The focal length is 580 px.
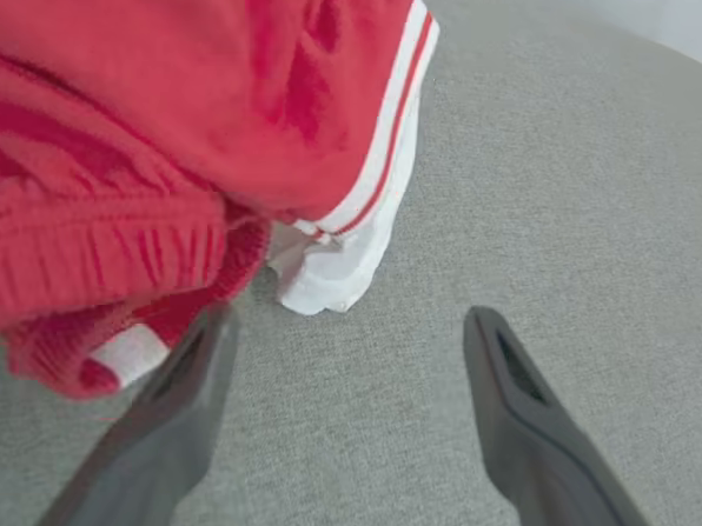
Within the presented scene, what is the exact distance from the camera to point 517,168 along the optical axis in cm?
27.2

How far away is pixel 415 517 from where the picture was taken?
0.592 feet

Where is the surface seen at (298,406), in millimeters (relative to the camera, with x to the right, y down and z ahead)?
(-17, 44, 176)

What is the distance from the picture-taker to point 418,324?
0.683 ft

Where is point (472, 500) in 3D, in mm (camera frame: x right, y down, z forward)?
(41, 81, 193)

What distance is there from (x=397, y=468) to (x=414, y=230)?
8.8 cm

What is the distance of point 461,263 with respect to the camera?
0.230m

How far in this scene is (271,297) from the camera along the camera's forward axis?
0.607 feet

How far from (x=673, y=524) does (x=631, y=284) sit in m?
0.114

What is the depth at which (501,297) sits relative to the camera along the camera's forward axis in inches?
9.28

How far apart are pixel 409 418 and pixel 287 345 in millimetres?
49

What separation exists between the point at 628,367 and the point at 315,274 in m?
0.175

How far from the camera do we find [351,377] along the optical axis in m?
0.187

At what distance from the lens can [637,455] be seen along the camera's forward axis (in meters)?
0.249

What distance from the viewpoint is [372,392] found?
189 millimetres

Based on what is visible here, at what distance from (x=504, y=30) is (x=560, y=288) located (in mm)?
152

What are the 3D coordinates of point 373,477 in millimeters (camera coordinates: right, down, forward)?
(7, 67, 179)
